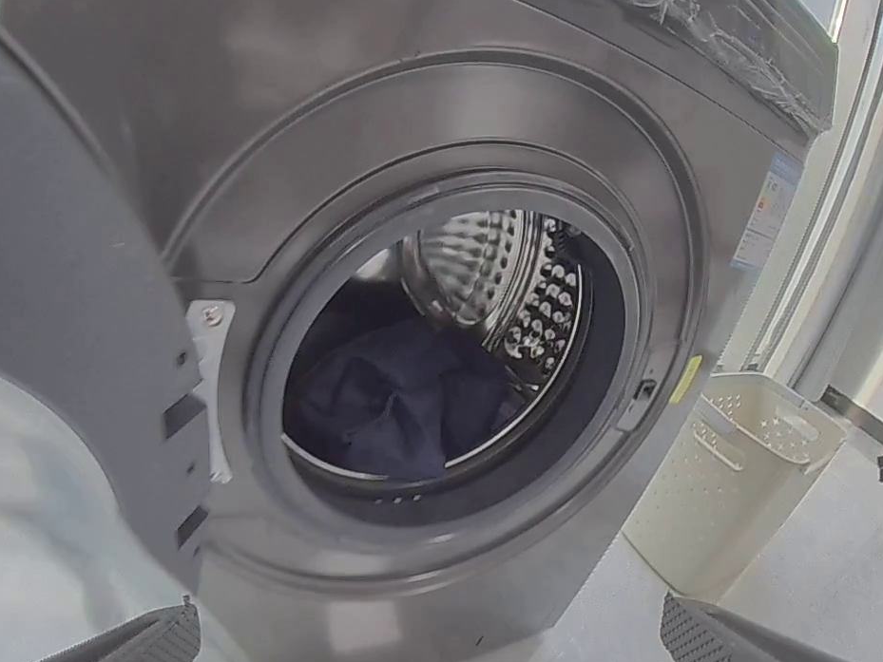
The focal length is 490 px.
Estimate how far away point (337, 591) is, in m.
0.422
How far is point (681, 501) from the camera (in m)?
0.806
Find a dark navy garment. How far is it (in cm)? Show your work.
Position in the image: (398, 401)
Endpoints: (350, 340), (445, 463)
Apparent size = √((445 - 350)² + (463 - 340)²) = 155 px
Physical size ≈ 16.0 cm
Distance from the camera = focal length · physical size / apparent size = 490 · 16.0 / 155 = 50.6 cm
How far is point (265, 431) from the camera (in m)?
0.300
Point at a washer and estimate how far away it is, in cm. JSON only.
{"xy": [417, 66], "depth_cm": 22.0}
